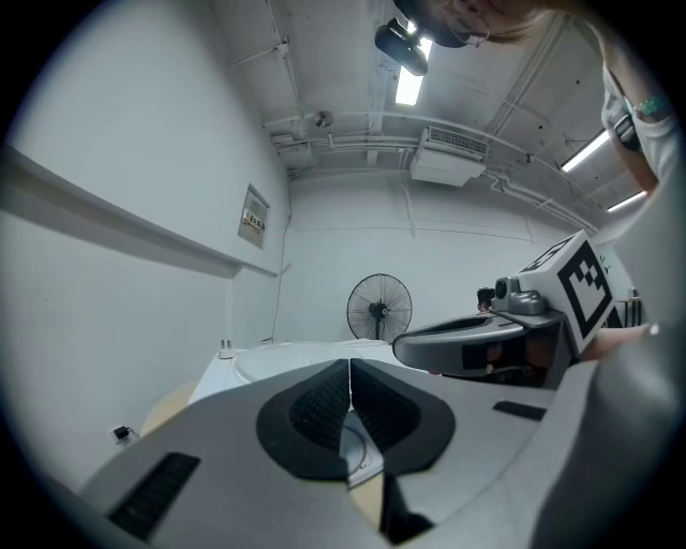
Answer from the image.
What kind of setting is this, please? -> An indoor room with white walls
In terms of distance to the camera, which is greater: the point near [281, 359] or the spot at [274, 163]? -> spot at [274, 163]
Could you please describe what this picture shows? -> It is a wide fisheye view from a grey gripper with black fingertips, looking across a white-walled room with a standing fan, while a person leans in at the upper right beside a second device bearing a black-and-white marker cube.
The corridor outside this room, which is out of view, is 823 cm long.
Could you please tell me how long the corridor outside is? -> The corridor outside is 823 cm long.
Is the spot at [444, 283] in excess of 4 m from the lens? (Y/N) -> N.
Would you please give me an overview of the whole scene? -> A grey gripper with black fingertips fills the foreground, and another grey device with a black-and-white patterned cube is to its right. Behind them are plain white walls, a black fan and a ceiling with exposed pipes and bright strip lights. Part of a person wearing a cap can be seen at the upper right.
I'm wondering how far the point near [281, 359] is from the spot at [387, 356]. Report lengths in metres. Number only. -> 0.24
